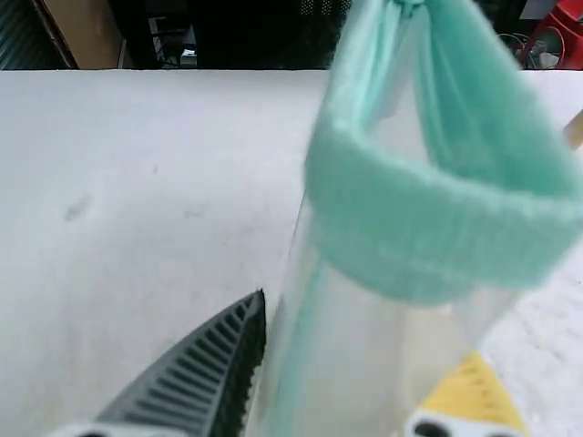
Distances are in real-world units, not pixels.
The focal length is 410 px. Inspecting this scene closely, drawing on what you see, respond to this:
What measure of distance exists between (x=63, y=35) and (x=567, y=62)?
1549 mm

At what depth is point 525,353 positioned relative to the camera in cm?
27.0

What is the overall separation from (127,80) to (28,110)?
105 millimetres

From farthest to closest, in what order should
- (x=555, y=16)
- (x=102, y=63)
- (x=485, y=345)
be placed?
(x=555, y=16) > (x=102, y=63) > (x=485, y=345)

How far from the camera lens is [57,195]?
34.6cm

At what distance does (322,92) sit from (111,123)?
8.99 inches

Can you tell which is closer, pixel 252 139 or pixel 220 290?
pixel 220 290

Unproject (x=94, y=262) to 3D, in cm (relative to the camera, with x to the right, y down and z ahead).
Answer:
(-14.6, 3.2, 30.5)

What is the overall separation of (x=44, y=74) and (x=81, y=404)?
1.257 ft

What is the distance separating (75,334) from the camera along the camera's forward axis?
0.268 meters

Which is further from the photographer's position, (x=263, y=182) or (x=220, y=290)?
(x=263, y=182)

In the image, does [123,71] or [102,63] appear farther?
[102,63]

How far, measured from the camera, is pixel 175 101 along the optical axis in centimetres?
44.3

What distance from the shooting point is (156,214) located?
0.339m

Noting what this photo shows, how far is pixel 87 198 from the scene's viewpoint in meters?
0.346

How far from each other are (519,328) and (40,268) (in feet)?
1.117

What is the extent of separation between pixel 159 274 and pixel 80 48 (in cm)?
96.2

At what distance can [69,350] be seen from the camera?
262mm

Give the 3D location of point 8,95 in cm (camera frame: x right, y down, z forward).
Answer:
(-29.8, -13.0, 43.2)

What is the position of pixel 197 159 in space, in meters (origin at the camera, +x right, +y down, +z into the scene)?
(-0.089, -0.055, 0.385)

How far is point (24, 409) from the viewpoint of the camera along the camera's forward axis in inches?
9.32

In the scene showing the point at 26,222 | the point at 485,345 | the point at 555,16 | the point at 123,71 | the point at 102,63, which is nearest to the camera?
the point at 485,345

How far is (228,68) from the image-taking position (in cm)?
67.4
